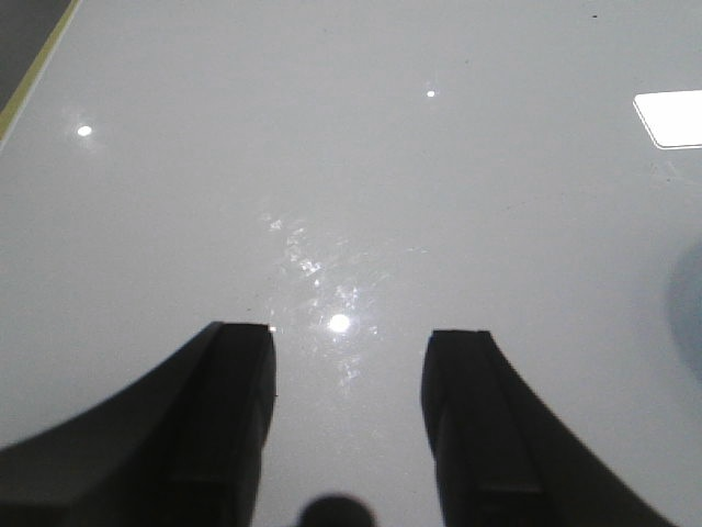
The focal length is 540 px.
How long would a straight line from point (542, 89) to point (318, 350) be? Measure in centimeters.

Approximately 34.6 centimeters.

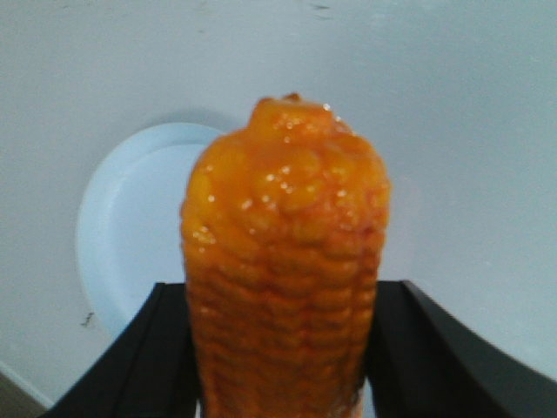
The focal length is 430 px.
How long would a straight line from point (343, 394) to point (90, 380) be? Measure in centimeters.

Approximately 5.3 centimeters.

